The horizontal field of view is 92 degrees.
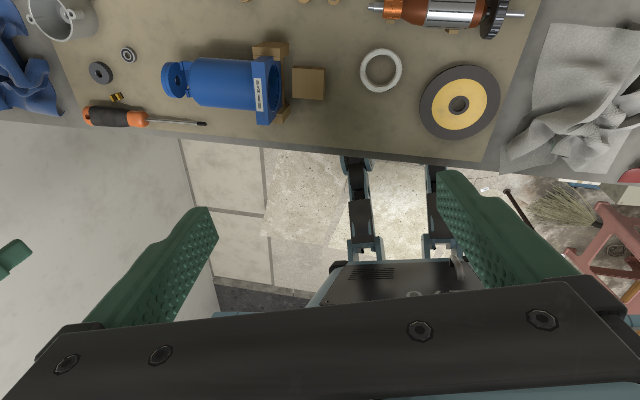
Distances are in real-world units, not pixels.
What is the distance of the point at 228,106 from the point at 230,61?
0.06m

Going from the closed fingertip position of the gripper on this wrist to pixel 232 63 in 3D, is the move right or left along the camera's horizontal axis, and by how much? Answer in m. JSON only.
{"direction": "left", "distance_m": 0.109}

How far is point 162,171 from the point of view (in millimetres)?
1471

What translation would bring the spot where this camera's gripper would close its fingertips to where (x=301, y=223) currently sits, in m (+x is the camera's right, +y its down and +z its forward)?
(-0.104, 0.128, 1.579)

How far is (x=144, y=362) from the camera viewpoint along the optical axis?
6.1 cm

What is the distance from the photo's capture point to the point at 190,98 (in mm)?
482

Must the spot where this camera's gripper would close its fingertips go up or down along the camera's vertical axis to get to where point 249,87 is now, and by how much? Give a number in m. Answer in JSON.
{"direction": "up", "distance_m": 0.141}

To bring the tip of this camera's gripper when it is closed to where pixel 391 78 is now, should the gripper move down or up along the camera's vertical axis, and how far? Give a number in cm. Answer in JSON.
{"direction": "up", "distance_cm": 16.7}

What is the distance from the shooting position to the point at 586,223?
1.42 metres

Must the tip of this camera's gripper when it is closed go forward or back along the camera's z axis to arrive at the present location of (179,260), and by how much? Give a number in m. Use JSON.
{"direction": "back", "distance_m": 0.028}

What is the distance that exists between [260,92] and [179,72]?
0.440ft

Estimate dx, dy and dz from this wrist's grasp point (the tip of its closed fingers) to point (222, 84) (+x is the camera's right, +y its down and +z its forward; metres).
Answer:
(-0.121, -0.146, 0.230)

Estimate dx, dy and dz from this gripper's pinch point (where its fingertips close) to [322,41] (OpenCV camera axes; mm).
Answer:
(3, -211, 253)

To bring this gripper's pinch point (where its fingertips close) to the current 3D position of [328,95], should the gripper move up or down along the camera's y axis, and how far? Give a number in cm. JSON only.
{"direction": "up", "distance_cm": 15.3}

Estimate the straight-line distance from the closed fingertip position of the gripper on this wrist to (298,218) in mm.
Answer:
1570

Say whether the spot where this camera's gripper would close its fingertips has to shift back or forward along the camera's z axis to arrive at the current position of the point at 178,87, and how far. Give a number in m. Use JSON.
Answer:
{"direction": "forward", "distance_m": 0.270}

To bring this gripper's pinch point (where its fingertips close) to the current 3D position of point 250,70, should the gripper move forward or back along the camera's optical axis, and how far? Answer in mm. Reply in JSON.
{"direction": "forward", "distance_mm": 225}

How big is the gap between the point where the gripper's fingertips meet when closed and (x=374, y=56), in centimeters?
31.2

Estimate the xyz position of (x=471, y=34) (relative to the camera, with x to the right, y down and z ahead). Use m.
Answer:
(0.183, -0.200, 0.374)

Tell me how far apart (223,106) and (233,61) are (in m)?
0.06
